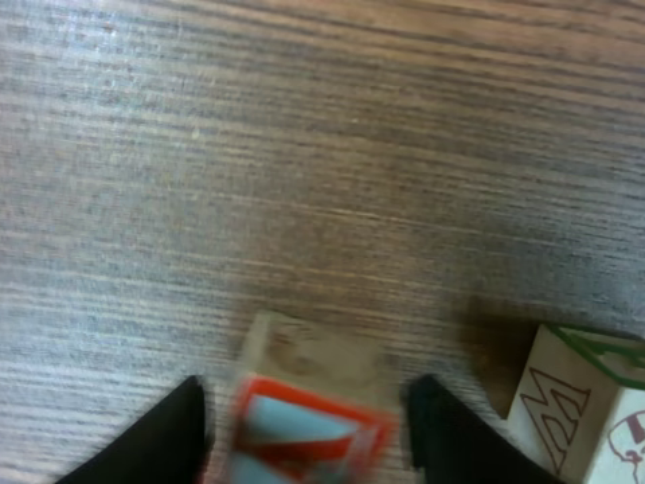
**Question:** What's the depth of point (x=414, y=24) in this frame?
**Answer:** 94 mm

**Question:** I'd like the distance from the camera to point (x=464, y=250).
**Answer:** 105 mm

**Question:** Work out how far point (x=492, y=335) is from the camera's viewpoint.
**Answer:** 110 mm

